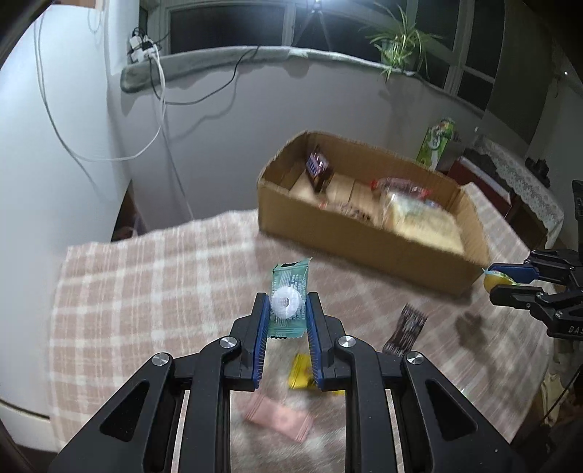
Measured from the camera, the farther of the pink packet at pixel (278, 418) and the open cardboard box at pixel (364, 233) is the open cardboard box.
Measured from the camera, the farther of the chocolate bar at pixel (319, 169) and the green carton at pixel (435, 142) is the green carton.
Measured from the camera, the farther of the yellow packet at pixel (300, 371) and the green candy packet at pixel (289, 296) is the yellow packet.
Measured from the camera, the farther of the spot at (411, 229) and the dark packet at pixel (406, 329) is the spot at (411, 229).
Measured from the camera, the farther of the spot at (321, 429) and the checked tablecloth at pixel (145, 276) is the checked tablecloth at pixel (145, 276).
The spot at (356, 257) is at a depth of 8.6 in.
